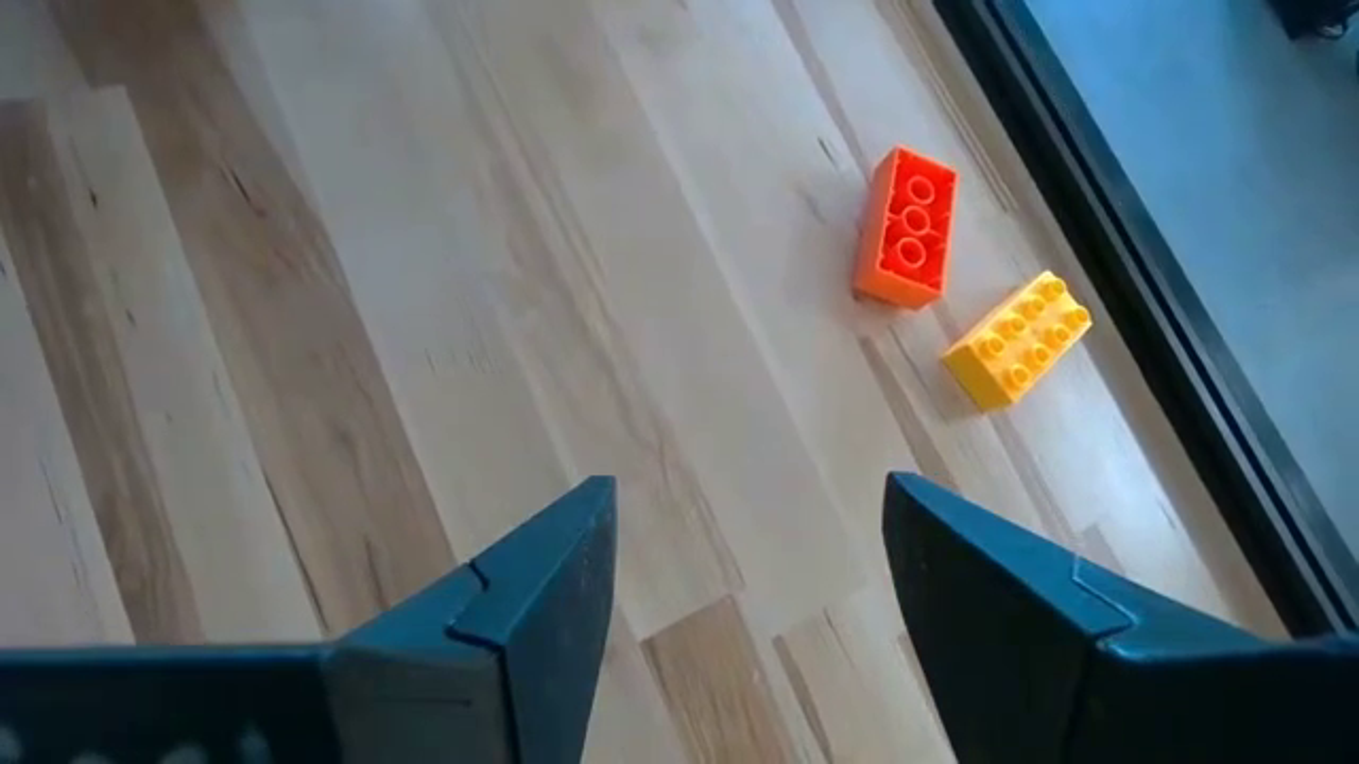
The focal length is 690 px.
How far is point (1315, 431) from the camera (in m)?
1.651
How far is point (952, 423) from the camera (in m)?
0.300
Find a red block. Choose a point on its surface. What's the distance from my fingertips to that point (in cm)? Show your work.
Where the fingertips would meet: pixel (761, 500), depth ≈ 10.9 cm
Red block: pixel (909, 223), depth ≈ 30.6 cm
Forward = object depth − fingertip depth = 30.6 − 10.9 = 19.7 cm
Right of the fingertips ≈ 8.5 cm
Down from the fingertips ≈ -8.9 cm
Straight-line distance = √(forward² + right² + down²) = √(19.7² + 8.5² + (-8.9)²) = 23.2 cm
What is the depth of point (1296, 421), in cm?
164.3
